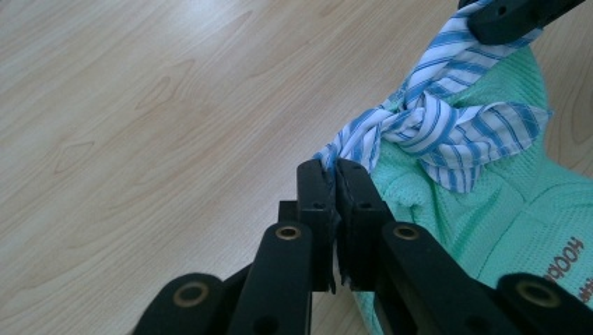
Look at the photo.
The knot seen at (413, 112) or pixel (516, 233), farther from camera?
Farther: pixel (516, 233)
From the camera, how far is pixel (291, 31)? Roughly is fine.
Roughly 0.26m from the viewpoint.
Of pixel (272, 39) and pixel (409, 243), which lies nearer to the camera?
The closer one is pixel (409, 243).
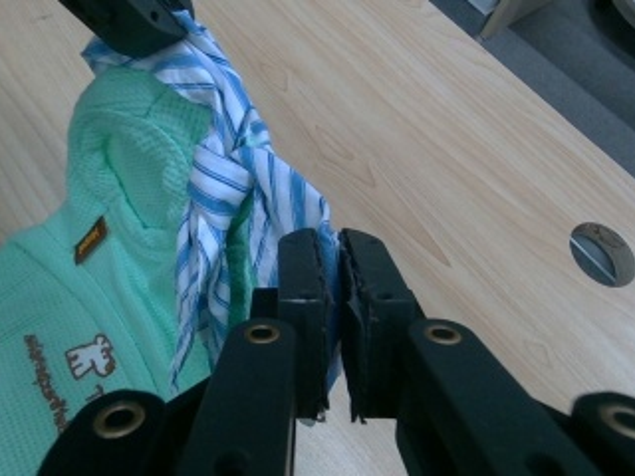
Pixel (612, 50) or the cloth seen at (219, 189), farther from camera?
Farther: pixel (612, 50)
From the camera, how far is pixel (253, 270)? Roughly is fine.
Roughly 0.10m from the viewpoint.
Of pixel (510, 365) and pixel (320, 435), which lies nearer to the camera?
The closer one is pixel (320, 435).
